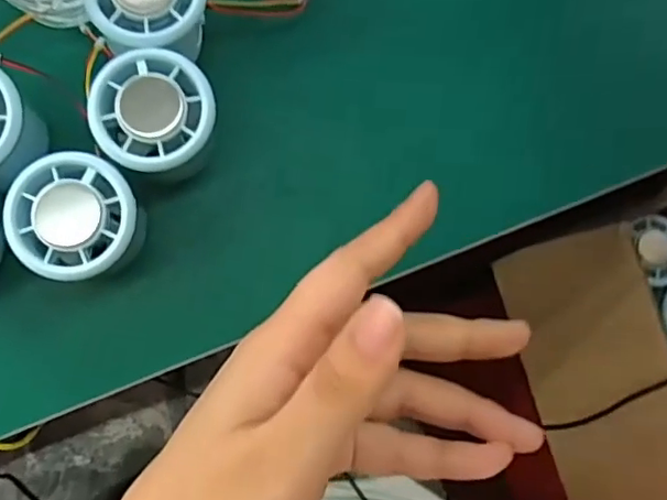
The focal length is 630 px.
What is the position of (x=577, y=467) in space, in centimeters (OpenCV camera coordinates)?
(18.9, 16.9, 52.6)

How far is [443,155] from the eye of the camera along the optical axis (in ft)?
1.464

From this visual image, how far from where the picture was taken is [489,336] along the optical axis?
9.15 inches

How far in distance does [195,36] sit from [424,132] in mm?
182

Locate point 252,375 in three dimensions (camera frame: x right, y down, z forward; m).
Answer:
(-0.025, 0.038, 0.193)

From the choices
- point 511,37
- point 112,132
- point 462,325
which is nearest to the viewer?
point 462,325

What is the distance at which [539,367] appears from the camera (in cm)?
51.5

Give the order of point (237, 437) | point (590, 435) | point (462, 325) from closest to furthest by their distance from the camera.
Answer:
point (237, 437)
point (462, 325)
point (590, 435)

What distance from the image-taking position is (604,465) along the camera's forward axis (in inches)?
20.27

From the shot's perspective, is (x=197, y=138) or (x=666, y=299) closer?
(x=197, y=138)

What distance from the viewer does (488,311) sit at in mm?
537

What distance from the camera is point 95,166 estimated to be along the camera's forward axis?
0.277 meters

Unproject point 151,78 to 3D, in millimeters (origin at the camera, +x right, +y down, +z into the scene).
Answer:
(-84, -79, 282)

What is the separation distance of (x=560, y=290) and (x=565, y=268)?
17 mm

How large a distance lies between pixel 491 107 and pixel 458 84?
0.027 m

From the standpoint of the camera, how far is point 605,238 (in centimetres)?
47.7

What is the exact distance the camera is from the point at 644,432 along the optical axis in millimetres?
493

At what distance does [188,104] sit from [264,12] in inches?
3.02

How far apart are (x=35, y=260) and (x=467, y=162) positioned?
29.1 centimetres

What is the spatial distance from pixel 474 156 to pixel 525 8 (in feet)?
0.332

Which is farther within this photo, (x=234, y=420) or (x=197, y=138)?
(x=197, y=138)

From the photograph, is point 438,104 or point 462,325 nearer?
point 462,325

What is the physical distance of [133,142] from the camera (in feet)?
0.922
